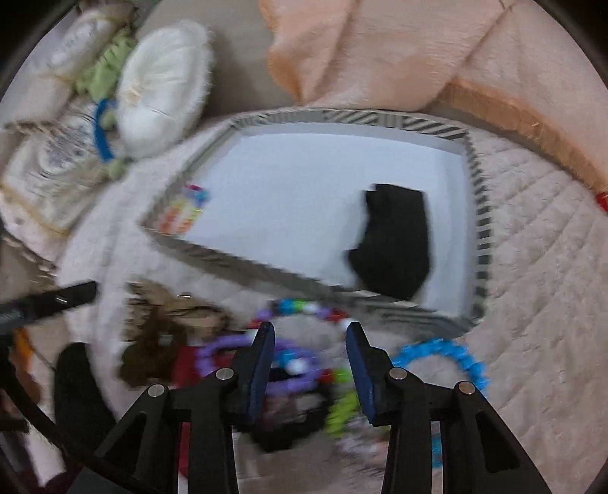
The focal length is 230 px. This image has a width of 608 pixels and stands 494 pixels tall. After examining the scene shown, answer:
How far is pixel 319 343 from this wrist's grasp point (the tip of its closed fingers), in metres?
0.027

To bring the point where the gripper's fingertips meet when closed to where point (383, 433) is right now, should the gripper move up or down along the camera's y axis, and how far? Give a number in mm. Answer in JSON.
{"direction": "down", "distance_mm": 62}

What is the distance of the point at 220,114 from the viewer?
0.487 meters

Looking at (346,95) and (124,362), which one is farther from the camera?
(346,95)

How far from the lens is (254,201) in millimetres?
235

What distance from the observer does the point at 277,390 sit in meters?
0.121

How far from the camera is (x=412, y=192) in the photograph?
164mm

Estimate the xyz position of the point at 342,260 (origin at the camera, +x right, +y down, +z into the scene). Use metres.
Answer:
(0.028, -0.007, 0.178)

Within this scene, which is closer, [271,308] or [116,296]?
[271,308]

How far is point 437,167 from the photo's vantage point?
20.8 cm

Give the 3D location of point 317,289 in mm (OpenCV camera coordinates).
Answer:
(7, 13, 148)

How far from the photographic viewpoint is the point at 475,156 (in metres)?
0.160

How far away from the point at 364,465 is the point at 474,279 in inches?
5.42

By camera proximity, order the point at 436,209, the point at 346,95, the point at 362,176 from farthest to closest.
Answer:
1. the point at 346,95
2. the point at 362,176
3. the point at 436,209

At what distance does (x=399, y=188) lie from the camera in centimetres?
16.9

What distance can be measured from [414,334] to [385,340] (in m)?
0.020

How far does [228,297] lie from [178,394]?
122 mm

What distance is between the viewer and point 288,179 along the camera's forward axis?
241mm

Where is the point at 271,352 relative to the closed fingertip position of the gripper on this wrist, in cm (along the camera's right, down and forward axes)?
(-1.7, 0.2, -2.4)

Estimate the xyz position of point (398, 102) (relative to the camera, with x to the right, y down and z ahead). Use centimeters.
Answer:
(14.3, -25.8, 27.4)

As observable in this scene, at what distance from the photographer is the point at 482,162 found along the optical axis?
20.2 centimetres

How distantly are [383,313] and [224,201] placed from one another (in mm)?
209

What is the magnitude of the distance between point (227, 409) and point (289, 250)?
14.5 cm

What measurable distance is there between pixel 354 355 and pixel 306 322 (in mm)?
70

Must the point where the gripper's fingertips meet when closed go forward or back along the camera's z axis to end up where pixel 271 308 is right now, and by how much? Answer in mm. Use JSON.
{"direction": "forward", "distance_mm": 38}

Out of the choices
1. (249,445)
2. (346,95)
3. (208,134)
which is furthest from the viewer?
(208,134)

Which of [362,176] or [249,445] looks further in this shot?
[362,176]
